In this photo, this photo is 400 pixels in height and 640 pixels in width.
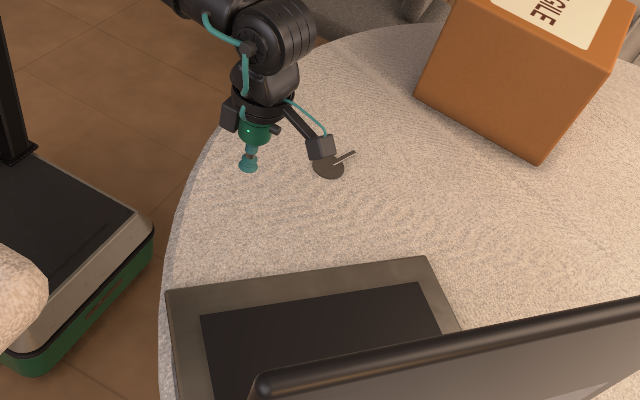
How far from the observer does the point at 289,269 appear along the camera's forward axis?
825 mm

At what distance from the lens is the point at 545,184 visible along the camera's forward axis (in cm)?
110.6

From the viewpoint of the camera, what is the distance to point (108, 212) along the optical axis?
1.44m

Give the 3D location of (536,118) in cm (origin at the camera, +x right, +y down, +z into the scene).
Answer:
(42.8, -16.1, 107.0)

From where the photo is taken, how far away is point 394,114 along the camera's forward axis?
3.734 feet

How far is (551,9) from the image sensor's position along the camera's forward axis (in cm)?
106.0

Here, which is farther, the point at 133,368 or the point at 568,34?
the point at 133,368

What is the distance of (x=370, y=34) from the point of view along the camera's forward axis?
4.340 ft

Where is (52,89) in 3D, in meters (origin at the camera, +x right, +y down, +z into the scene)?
(-1.003, -0.414, 2.029)

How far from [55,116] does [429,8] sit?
1455 mm

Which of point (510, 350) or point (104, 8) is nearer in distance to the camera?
point (510, 350)

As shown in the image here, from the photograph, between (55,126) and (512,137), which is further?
(55,126)

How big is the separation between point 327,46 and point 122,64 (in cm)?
128.8

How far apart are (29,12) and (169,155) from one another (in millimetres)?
988

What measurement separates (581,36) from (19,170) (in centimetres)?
139.2

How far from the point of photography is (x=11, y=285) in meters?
0.61

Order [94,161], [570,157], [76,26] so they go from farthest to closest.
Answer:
1. [76,26]
2. [94,161]
3. [570,157]

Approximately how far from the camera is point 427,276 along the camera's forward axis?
0.86 m

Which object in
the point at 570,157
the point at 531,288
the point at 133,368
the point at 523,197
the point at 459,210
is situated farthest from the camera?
the point at 133,368

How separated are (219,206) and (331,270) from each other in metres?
0.21

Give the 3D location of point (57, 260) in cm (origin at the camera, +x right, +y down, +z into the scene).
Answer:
(-63.8, 14.7, 131.6)

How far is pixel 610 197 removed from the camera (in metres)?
1.13

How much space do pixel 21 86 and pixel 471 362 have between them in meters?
2.12
